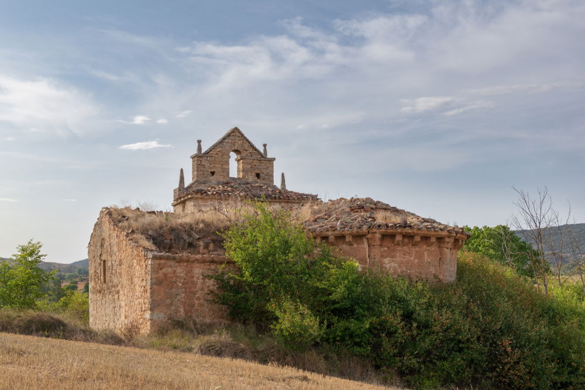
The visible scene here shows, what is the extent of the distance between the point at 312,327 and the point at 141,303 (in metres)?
4.56

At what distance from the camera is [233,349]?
1218 cm

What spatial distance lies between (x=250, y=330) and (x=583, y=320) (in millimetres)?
10960

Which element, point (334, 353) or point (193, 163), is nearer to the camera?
point (334, 353)

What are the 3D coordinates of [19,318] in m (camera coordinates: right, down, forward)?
(-6.76, 3.06, 13.66)

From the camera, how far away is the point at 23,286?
27000 mm

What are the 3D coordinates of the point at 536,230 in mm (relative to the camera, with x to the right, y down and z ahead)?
(11211, 1615, 25438)

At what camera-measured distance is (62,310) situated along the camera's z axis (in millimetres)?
24984

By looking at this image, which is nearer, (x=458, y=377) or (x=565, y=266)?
(x=458, y=377)

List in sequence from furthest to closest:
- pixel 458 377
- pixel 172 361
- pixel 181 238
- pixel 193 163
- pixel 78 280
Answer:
pixel 78 280
pixel 193 163
pixel 181 238
pixel 458 377
pixel 172 361

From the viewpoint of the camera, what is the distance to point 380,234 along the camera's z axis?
1401 cm

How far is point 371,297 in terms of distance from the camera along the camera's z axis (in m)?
13.0

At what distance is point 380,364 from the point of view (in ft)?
41.4

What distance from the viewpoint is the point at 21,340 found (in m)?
10.7

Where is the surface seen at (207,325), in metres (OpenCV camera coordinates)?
(-2.07, 3.17, 13.45)

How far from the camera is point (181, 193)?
2427cm

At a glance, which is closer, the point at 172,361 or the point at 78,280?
the point at 172,361

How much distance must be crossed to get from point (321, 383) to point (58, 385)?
4622 mm

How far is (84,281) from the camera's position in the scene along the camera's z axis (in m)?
66.9

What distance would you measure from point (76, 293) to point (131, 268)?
818 inches

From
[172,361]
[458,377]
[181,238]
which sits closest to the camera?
[172,361]

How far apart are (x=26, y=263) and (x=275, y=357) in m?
20.1

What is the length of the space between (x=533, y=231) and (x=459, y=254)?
8.68 meters
